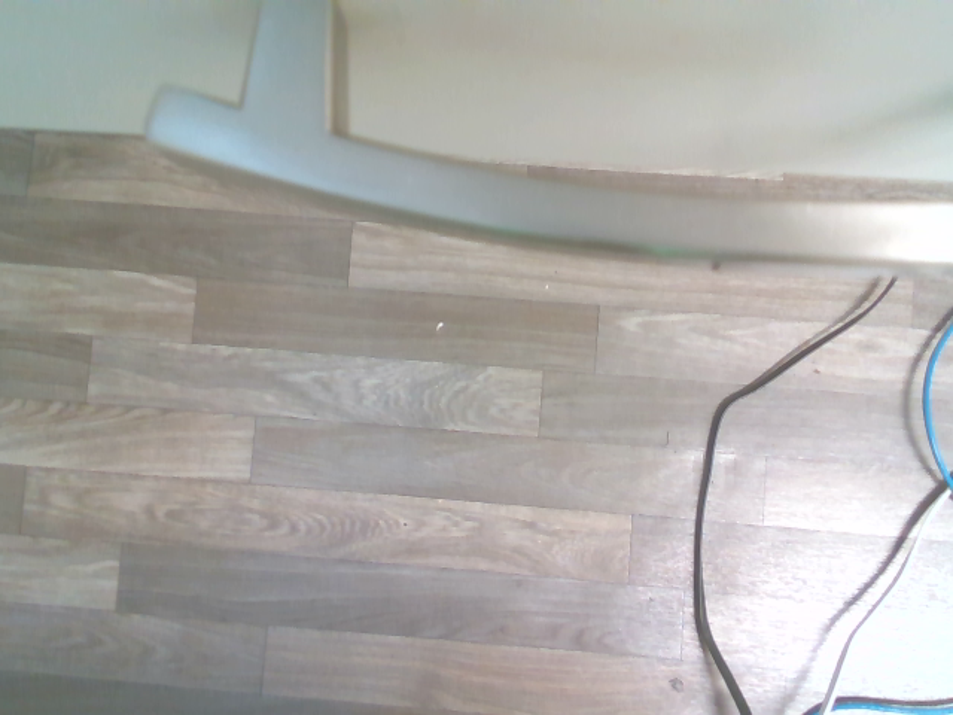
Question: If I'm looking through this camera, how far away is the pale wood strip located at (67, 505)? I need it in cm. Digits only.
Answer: 89.7

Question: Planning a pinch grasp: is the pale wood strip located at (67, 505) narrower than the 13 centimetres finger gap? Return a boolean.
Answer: True

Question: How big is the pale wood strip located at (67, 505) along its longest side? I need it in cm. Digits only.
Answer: 59.3

